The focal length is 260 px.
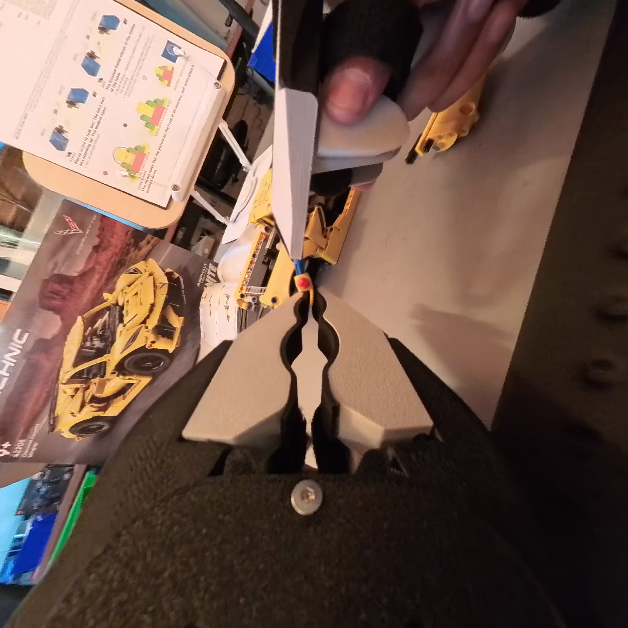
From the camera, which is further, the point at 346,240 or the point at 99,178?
the point at 99,178

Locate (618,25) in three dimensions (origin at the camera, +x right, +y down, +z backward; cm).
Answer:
(13.0, -12.3, -11.3)

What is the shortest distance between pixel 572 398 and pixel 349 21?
0.151 m

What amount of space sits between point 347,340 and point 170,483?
6.4 centimetres

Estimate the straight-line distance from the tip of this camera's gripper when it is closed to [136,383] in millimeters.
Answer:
437

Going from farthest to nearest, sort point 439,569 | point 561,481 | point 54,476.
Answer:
point 54,476 → point 561,481 → point 439,569

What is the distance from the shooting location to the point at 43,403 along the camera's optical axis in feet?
1.251

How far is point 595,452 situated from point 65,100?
69.5 centimetres

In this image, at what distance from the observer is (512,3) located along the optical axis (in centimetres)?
11.3

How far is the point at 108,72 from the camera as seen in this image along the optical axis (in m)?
0.427

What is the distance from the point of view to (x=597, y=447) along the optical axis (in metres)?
0.077

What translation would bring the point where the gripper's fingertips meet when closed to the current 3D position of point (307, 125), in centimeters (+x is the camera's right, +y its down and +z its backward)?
(-0.3, -5.9, 5.0)

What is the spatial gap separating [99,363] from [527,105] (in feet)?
1.868

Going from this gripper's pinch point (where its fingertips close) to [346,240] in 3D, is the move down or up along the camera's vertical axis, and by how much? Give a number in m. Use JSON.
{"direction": "up", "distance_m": 0.054}

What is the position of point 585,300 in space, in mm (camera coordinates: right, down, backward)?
(93, -5, -90)

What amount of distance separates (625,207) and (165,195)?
1.734 feet

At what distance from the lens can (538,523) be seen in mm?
81

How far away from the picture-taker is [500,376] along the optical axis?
118 millimetres

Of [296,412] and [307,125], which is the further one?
[296,412]

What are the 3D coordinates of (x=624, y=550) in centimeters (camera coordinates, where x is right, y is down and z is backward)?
(8.0, 6.1, -6.8)

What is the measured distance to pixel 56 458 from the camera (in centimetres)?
38.6

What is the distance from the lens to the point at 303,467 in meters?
0.194

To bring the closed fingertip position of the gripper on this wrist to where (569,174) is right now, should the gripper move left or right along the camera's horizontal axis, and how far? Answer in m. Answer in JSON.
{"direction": "right", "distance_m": 0.105}

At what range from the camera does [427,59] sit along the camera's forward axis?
0.125 meters

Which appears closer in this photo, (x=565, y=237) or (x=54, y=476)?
(x=565, y=237)

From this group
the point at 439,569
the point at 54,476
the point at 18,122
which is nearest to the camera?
the point at 439,569

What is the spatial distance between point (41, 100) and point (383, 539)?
0.680m
